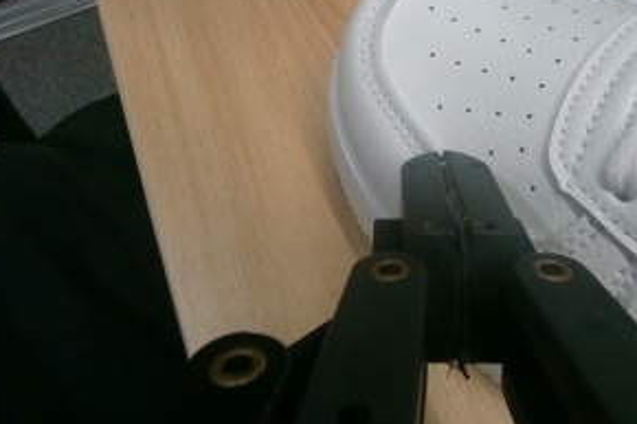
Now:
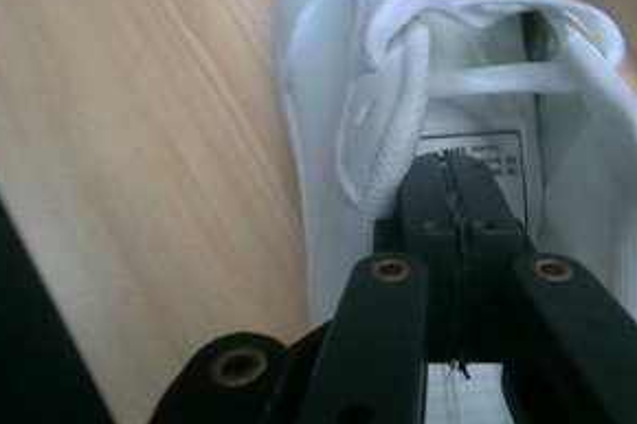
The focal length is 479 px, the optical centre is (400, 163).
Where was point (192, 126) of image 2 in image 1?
hidden
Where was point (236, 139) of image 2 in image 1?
hidden
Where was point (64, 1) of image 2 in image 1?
[268, 110]
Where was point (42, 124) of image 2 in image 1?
[234, 248]
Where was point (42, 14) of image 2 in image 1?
[246, 124]
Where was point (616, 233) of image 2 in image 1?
out of view
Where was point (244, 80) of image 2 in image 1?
hidden
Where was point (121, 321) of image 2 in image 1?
out of view
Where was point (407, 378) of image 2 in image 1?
on the gripper
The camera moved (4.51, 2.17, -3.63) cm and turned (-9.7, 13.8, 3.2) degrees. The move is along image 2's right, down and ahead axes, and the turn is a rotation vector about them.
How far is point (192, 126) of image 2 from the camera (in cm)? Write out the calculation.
Same point in image 1: hidden, so can't triangulate
Depth by eye ≈ 19.0 cm
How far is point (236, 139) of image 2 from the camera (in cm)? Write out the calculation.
Same point in image 1: hidden, so can't triangulate
Depth by eye ≈ 19.1 cm
